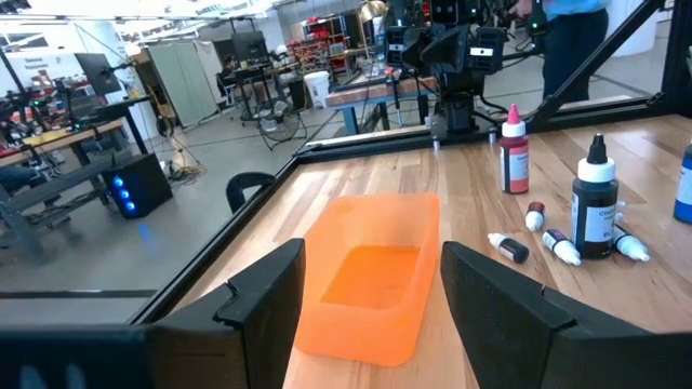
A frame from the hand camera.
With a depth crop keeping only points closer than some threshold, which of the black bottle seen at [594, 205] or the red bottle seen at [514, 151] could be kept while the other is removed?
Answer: the black bottle
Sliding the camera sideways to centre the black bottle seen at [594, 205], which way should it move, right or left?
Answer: right
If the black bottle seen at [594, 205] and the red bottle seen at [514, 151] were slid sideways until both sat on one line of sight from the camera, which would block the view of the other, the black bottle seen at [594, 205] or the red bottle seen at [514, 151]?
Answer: the black bottle
